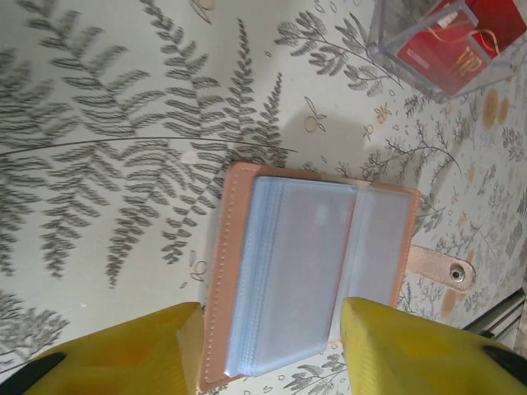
What's the distance from the claw tips to the strap? Tell me briefly. Approximately 17.6 centimeters.
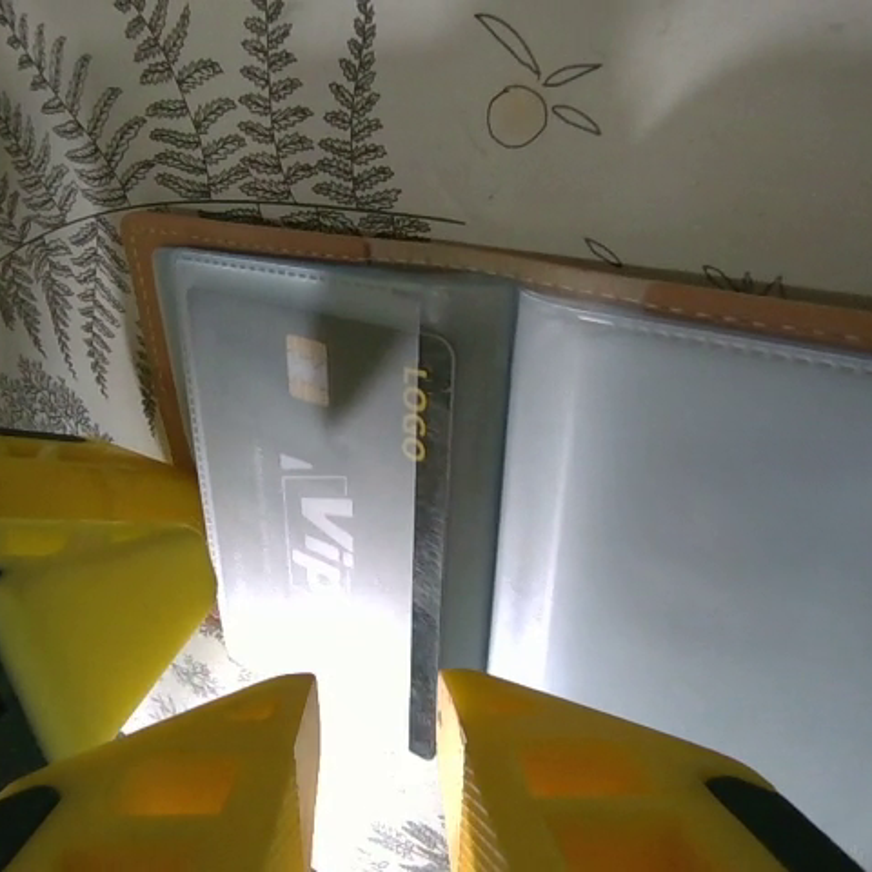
What's the distance from the claw tips to the grey VIP credit card at (311, 491)? Tell me briefly. Approximately 4.3 centimeters.
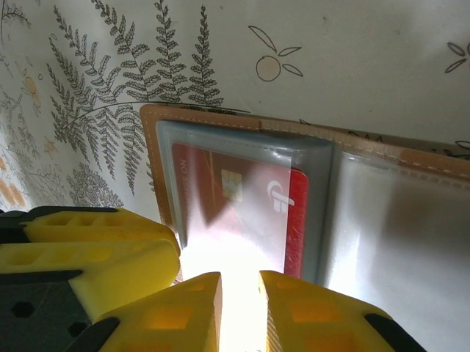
What's the distance from the claw tips to the red credit cards? Tell me briefly. Approximately 2.9 centimeters.
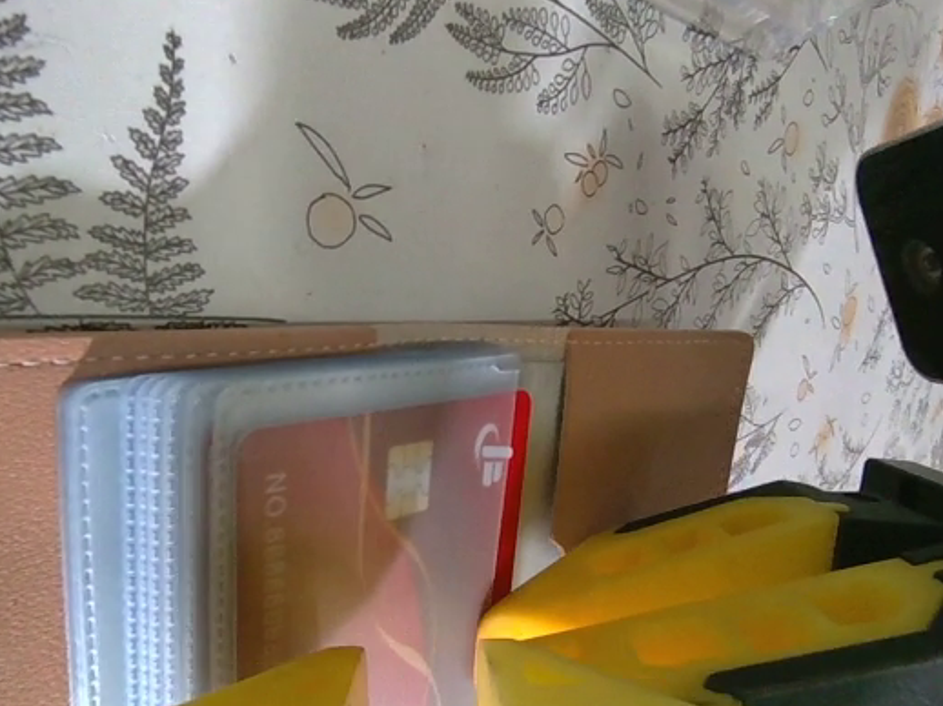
What's the distance from the claw tips to the gold chip? Tell me briefly. Approximately 2.8 centimeters.
